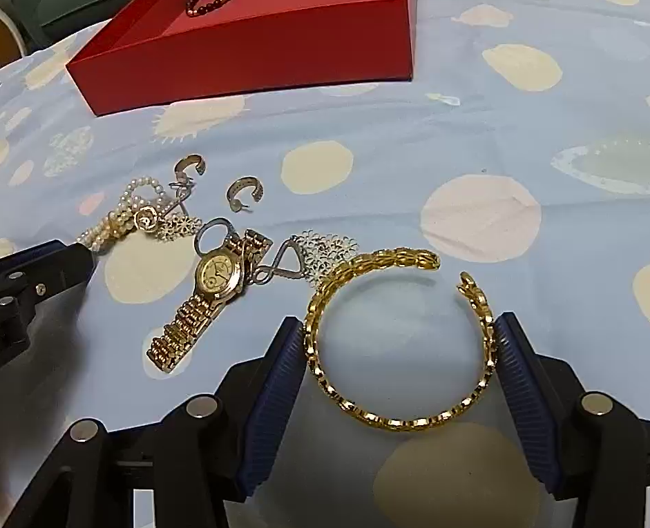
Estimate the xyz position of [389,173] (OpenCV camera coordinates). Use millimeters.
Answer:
(28, -40, 184)

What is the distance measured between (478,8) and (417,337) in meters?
0.24

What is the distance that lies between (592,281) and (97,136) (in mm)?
312

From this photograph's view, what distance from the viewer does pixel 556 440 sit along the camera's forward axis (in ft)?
0.22

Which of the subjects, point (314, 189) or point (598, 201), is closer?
point (598, 201)

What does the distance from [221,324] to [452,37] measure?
216 mm

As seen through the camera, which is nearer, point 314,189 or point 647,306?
point 647,306

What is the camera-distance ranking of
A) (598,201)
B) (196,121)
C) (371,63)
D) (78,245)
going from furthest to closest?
(196,121)
(371,63)
(78,245)
(598,201)

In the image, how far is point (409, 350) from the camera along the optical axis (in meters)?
0.14

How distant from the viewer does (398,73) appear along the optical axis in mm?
214

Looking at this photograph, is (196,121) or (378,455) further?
(196,121)

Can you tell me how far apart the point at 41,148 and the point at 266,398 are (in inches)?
12.58

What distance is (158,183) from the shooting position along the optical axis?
0.22 metres

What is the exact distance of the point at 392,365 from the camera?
139mm

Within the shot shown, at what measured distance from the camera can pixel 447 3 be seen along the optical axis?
25.9cm

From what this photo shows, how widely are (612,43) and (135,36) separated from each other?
0.37 meters

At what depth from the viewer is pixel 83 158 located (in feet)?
0.84

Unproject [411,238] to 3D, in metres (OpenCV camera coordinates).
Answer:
(0.034, -0.010, 0.163)

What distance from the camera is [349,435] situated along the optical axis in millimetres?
130

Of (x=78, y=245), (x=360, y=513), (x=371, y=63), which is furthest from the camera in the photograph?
(x=371, y=63)

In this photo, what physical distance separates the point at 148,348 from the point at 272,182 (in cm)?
9.5

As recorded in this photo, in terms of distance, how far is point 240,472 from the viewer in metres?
0.07

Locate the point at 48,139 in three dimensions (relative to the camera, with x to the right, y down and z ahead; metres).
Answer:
(-0.236, -0.092, 0.290)
